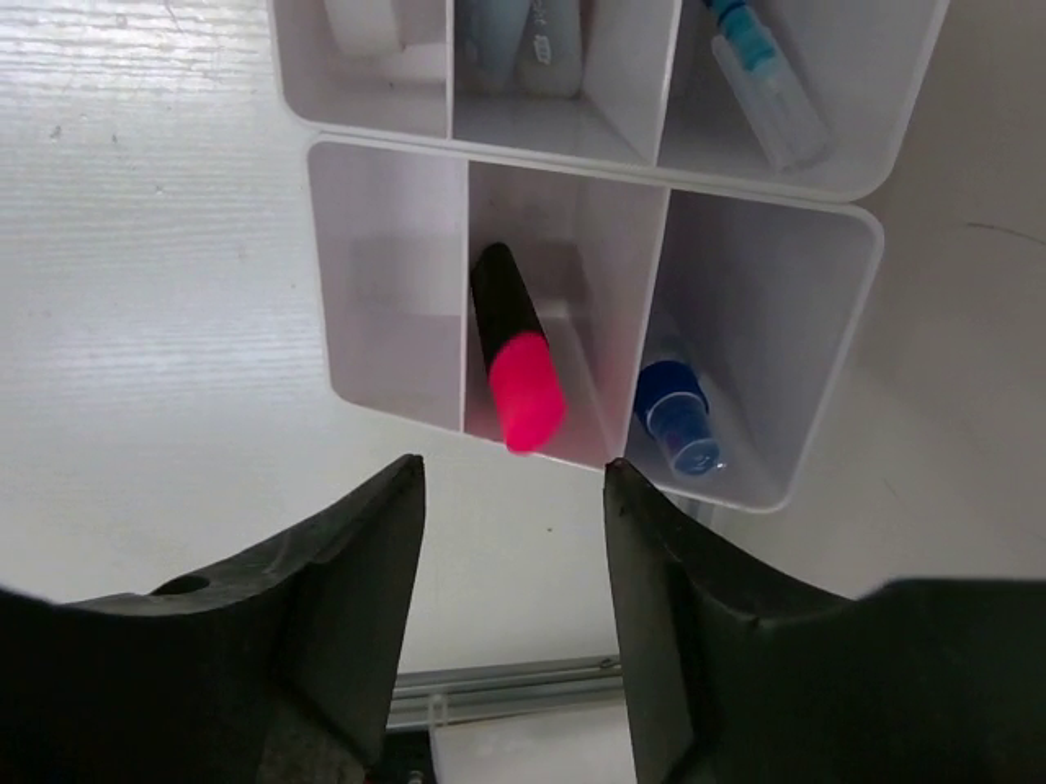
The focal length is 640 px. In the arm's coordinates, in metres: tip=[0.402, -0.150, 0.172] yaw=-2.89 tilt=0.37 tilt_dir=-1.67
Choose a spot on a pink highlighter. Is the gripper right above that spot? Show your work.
Pink highlighter: at (517, 358)
Spot straight below the gripper: (495, 355)
Gap right in the picture: about 0.006 m
Gap up in the picture: about 0.000 m
Picture right, in the arm's axes = (cos(yaw), sin(yaw)) = (cos(-2.89), sin(-2.89)) = (-0.969, -0.249)
Picture up, in the arm's axes = (-sin(yaw), cos(yaw)) = (0.249, -0.969)
Move = gap right * picture right + gap up * picture up = 0.006 * (-0.969, -0.249) + 0.000 * (0.249, -0.969) = (-0.006, -0.001) m
Target = tip + move = (0.402, -0.150) + (-0.006, -0.001) = (0.396, -0.151) m
Length of the move = sqrt((-0.006)^2 + (-0.001)^2) = 0.006 m
Lined up (within 0.02 m)? 0.006 < 0.02, so yes
